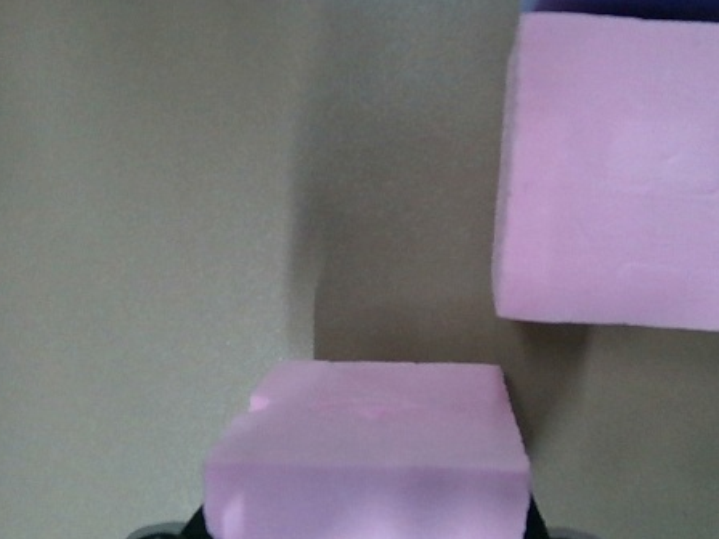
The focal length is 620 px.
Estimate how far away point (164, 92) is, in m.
0.181
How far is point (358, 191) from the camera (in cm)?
18.2
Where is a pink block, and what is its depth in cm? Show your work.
Pixel: (673, 166)
Edges: (668, 326), (687, 23)
Size in pixels = √((687 - 668)² + (326 - 23)²) = 304 px
True size ≈ 5.7 cm
Distance = focal length × true size / size in pixels = 620 × 5.7 / 304 = 11.6 cm
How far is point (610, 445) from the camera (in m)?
0.188
